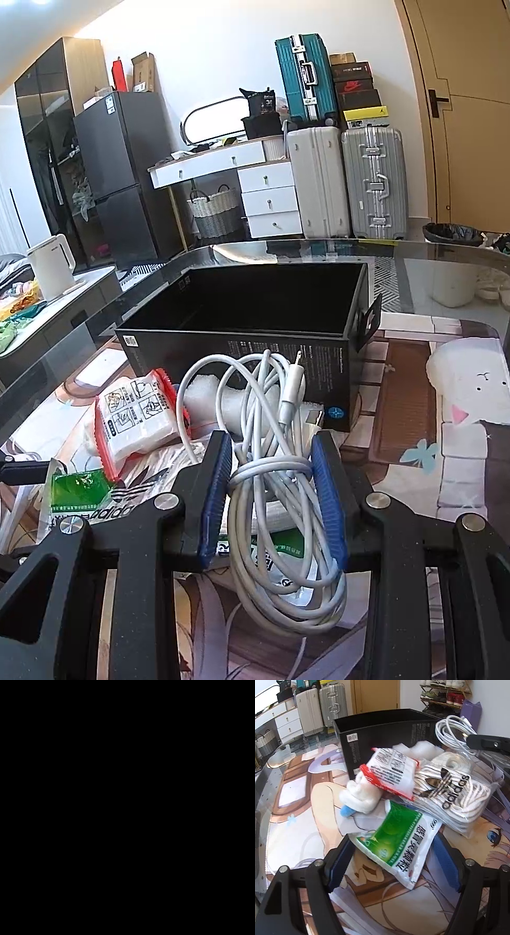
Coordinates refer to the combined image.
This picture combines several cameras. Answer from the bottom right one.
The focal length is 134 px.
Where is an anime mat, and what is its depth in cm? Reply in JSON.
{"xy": [293, 808], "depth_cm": 15.1}
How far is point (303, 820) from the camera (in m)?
0.138
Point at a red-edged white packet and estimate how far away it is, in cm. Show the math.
Pixel: (393, 771)
Edge pixels: (369, 760), (414, 781)
Span in the image = sqrt((414 - 369)^2 + (781 - 760)^2) = 50 px
Real span: about 4.9 cm
Distance = focal length * real span / span in the image = 134 * 4.9 / 50 = 13.1 cm
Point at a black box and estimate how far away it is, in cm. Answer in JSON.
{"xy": [382, 736], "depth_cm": 16.3}
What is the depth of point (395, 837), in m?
0.112
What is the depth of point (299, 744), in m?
1.370
